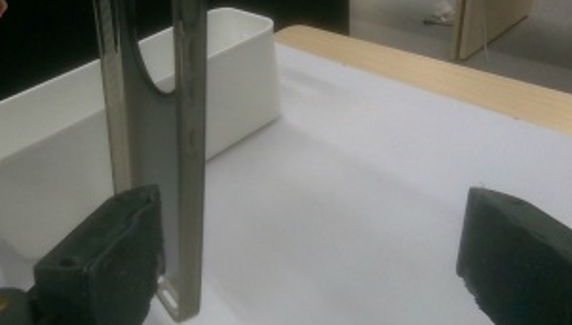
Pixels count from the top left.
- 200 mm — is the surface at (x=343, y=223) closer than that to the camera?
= nope
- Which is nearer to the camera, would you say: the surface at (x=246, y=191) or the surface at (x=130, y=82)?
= surface at (x=130, y=82)
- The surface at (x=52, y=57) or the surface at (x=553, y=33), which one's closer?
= surface at (x=52, y=57)
